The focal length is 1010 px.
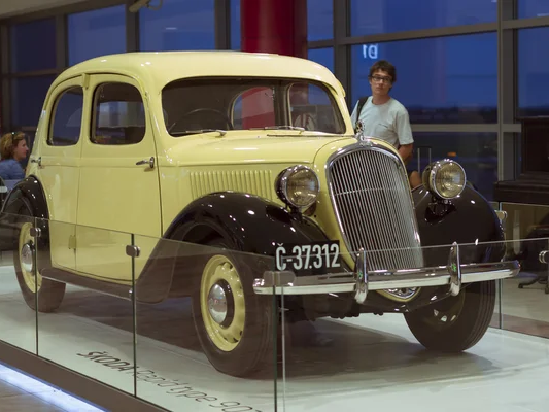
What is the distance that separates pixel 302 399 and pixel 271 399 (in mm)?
115

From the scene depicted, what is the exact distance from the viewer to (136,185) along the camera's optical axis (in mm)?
5540

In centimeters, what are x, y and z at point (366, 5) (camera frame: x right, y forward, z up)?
(109, 1207, 239)

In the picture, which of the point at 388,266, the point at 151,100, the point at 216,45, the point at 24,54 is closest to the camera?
the point at 388,266

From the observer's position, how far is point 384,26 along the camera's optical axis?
11789mm

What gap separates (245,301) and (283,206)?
39.6 inches

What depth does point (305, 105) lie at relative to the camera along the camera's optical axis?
20.0 ft

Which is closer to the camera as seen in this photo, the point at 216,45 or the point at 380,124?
the point at 380,124

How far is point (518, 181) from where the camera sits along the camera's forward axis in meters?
7.38

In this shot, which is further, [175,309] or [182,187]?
[182,187]

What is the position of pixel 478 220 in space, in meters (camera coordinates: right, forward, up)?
(1.03, 5.10, -0.08)

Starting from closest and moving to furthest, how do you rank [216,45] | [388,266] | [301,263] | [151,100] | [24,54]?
[301,263]
[388,266]
[151,100]
[216,45]
[24,54]

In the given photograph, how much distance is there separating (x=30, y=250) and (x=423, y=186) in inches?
83.5

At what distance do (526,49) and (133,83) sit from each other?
216 inches

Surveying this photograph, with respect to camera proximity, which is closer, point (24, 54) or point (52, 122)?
point (52, 122)

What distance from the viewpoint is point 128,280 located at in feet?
14.6

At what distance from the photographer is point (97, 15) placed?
1786cm

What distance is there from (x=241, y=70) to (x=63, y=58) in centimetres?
1352

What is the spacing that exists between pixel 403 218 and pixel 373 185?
226mm

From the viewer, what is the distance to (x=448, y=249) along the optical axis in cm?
426

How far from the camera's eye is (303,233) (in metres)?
4.45

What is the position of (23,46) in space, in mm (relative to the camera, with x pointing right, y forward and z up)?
(-4981, 20143, 3154)

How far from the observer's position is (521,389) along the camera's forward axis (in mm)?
4013
